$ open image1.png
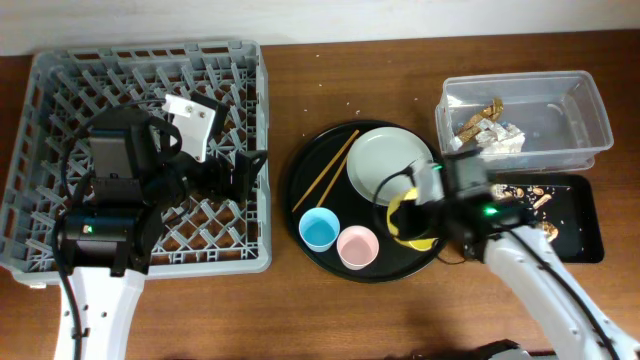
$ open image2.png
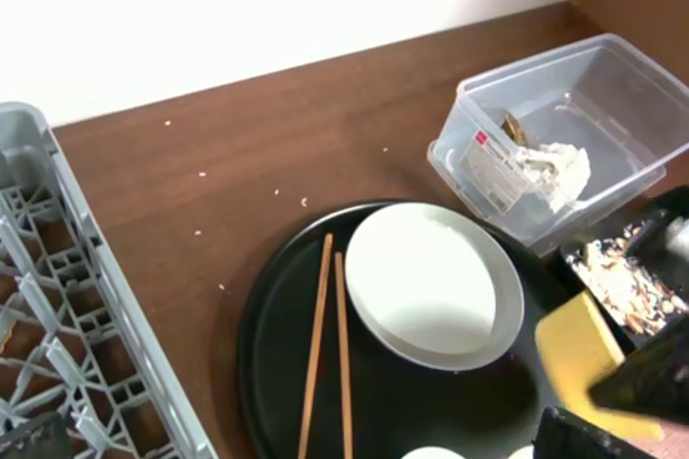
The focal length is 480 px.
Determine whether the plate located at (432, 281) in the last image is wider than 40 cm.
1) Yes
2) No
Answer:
2
